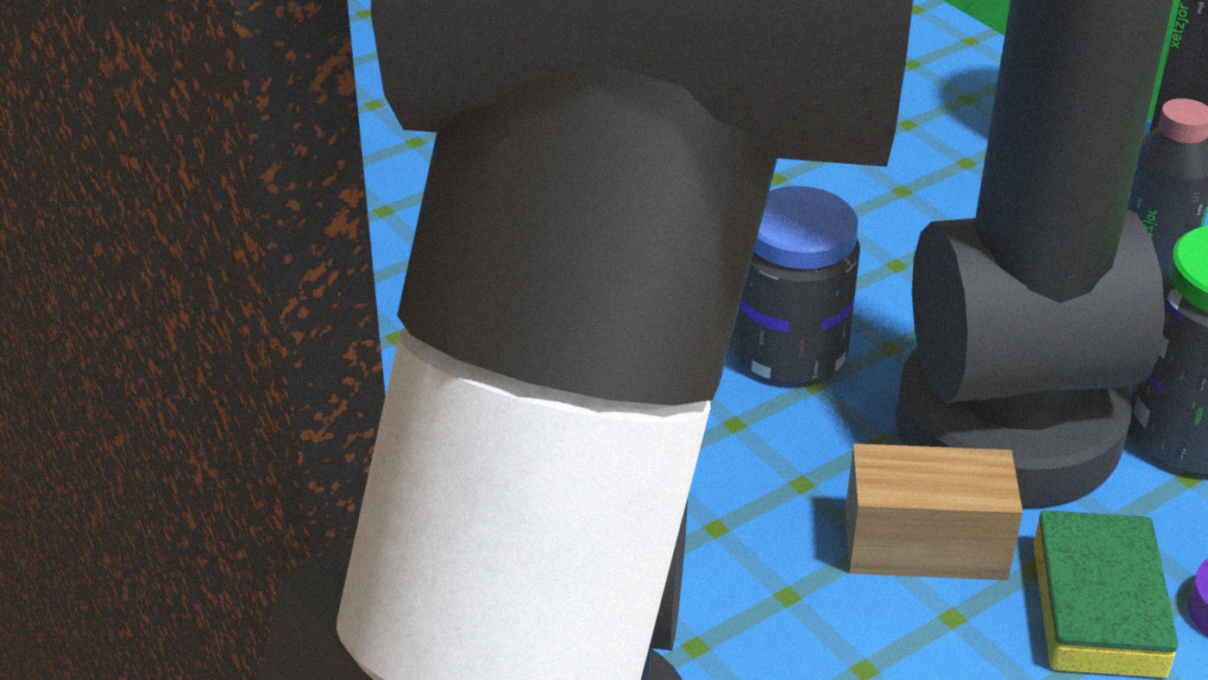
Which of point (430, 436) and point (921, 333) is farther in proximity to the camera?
point (921, 333)

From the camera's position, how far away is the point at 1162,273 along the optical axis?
968 millimetres

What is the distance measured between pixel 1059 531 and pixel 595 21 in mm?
732

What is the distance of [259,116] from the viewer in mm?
301

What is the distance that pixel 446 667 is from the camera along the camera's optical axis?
27.8 cm

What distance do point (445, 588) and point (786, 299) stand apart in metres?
0.75

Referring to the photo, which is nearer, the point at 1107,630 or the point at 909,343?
the point at 1107,630

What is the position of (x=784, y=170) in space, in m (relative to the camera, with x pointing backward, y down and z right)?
(-1.231, -0.116, 0.124)

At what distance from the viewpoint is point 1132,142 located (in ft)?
2.86

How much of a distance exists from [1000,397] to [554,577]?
0.72 meters

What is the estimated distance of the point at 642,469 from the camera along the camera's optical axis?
0.28 metres

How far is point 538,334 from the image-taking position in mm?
265

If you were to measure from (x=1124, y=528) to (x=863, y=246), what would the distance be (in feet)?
0.98

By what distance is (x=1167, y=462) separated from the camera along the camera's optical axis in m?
1.00

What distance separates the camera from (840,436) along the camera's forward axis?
1.02 m

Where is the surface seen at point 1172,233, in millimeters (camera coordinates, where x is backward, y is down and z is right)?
(-1121, -67, 355)

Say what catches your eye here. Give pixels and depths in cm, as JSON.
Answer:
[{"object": "block", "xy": [932, 512], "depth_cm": 90.9}, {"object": "sponge", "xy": [1104, 595], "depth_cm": 89.5}]

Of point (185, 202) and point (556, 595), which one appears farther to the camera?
point (185, 202)
